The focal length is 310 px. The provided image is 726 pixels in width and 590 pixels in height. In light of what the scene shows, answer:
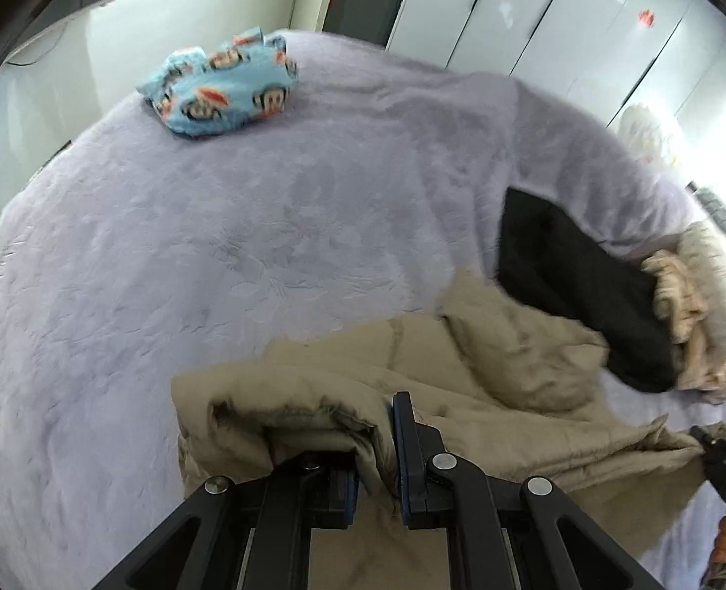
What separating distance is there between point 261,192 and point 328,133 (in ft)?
0.639

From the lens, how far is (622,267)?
0.481 metres

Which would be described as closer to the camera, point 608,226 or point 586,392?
point 586,392

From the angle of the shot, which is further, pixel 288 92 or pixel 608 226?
pixel 608 226

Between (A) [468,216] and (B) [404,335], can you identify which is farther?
(A) [468,216]

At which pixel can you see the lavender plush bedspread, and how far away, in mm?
(227, 281), 292 mm

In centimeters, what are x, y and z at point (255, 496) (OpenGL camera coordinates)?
(-2.8, -5.0, -6.2)

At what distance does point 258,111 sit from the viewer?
16.35 inches

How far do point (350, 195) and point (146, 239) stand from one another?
0.888 ft

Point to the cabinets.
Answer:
(550, 38)

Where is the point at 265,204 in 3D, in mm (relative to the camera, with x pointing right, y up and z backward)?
(-122, 114, -358)

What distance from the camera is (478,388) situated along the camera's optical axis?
0.287 m

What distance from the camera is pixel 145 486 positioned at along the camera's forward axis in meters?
0.173

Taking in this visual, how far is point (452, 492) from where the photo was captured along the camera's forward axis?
0.060 metres

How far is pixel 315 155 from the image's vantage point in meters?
0.434

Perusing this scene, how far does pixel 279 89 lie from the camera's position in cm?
41.3

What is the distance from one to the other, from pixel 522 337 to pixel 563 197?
1.702ft

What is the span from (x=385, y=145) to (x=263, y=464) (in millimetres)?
527

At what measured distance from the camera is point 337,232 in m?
0.368
